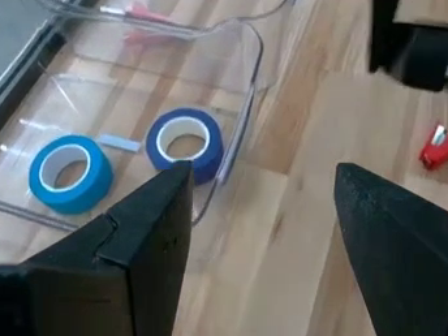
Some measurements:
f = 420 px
Should a rope on the light blue tape roll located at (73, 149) be pulled rightwards to centre it in the frame? Return JSON.
Answer: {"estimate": "yes"}
If a curtain were drawn across the photo starting from the left edge, would the light blue tape roll be hidden before the centre is? Return JSON.
Answer: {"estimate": "yes"}
